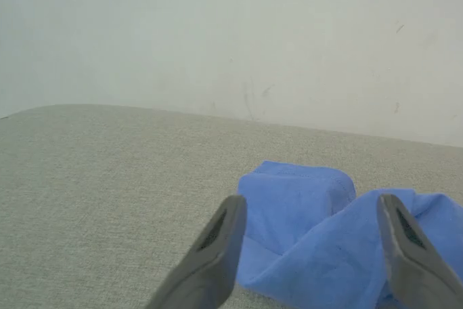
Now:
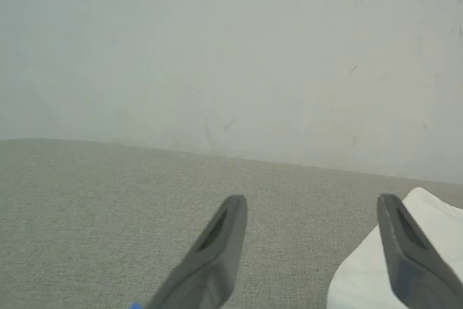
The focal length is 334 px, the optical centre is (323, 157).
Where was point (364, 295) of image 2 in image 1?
hidden
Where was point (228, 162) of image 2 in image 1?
[270, 126]
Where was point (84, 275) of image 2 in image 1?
[135, 233]
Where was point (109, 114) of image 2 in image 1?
[149, 80]
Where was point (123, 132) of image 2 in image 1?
[163, 98]
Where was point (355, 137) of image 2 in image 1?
[398, 103]
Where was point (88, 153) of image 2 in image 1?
[131, 116]
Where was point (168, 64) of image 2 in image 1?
[206, 27]
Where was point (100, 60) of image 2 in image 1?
[139, 24]
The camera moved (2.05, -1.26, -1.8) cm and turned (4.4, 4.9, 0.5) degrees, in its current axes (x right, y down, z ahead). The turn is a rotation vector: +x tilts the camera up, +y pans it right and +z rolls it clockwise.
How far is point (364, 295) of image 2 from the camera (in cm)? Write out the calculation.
Same point in image 1: hidden, so can't triangulate
Estimated depth ≈ 23.1 cm
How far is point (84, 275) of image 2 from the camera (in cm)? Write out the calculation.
Same point in image 1: (135, 233)
Lens distortion: too large to triangulate
Estimated depth ≈ 23.5 cm
